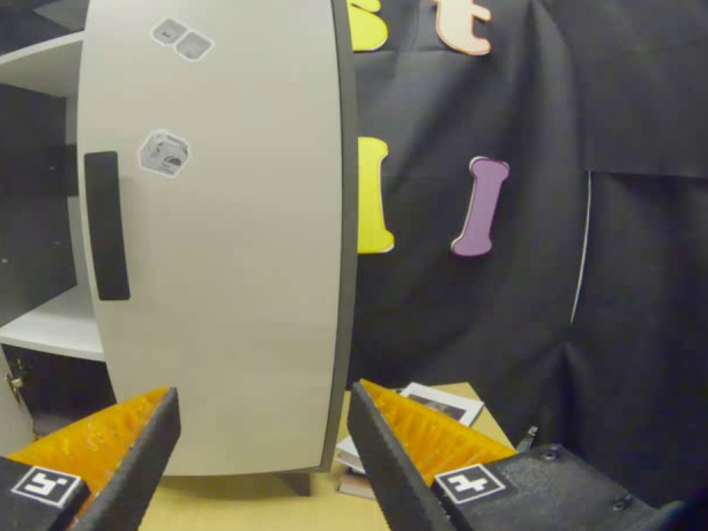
Depth-wise, pixel (321, 141) exceeds the cabinet at (114, 193) by 7.2 cm.
From where the picture was taken, pixel (235, 187) is about 32.1 cm away.
From the look of it, pixel (337, 453) is 55.3 cm from the camera.
